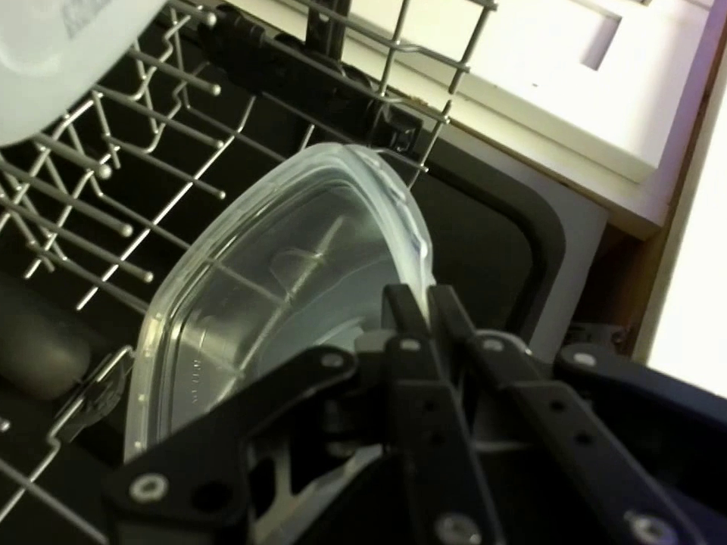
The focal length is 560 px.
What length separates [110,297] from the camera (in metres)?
0.340

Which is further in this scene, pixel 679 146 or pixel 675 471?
pixel 679 146

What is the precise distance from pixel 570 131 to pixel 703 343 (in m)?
0.183

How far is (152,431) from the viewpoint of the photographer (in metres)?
0.197

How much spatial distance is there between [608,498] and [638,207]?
1.301ft

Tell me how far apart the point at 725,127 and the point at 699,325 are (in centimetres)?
18.1

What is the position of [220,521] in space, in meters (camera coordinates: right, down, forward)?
(-0.022, 0.039, 0.085)

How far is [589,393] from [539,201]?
0.321 metres

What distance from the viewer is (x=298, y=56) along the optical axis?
0.377 meters

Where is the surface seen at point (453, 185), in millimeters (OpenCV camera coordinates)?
(68, -67, 432)

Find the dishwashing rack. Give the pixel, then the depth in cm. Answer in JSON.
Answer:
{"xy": [185, 185], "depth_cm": 38.9}

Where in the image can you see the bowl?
(259, 288)

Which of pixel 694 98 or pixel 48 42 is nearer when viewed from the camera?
pixel 48 42

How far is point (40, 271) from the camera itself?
0.331 m

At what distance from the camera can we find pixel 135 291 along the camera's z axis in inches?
13.95

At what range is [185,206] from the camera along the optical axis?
1.277 ft

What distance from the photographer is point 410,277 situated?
0.572ft

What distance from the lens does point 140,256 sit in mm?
370

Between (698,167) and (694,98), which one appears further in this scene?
(694,98)
